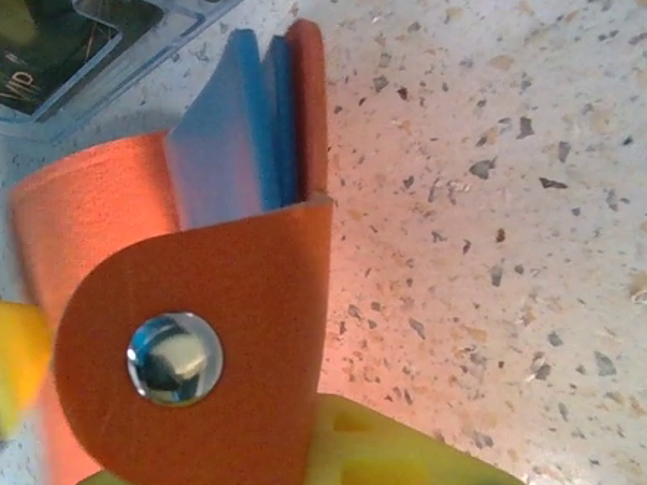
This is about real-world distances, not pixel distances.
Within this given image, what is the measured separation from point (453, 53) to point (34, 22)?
0.388 feet

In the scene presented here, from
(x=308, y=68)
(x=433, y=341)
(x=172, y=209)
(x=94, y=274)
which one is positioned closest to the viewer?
(x=94, y=274)

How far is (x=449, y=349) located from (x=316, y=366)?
0.155 ft

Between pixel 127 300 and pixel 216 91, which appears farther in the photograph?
pixel 216 91

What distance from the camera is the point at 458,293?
0.106m

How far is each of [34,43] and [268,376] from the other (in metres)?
0.144

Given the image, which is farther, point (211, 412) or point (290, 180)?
point (290, 180)

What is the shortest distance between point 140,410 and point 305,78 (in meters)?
0.055

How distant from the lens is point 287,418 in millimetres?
64

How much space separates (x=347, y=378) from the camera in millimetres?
125

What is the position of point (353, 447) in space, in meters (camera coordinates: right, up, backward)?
(0.004, -0.026, -0.075)

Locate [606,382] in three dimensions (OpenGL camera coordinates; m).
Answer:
(0.043, -0.021, -0.091)

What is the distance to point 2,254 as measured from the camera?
25.2 cm

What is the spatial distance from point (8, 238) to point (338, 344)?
187 millimetres

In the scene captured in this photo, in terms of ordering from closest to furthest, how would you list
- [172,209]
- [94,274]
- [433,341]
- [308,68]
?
[94,274] → [308,68] → [433,341] → [172,209]

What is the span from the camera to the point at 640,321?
8.7 cm

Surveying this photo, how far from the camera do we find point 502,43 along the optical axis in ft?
0.311

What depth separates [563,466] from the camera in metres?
0.097

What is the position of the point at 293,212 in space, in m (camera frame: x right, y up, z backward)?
(-0.004, 0.004, -0.068)

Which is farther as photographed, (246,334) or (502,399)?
(502,399)

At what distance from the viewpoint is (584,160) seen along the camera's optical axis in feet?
0.292

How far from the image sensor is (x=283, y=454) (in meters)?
0.064

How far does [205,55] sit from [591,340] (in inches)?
4.30
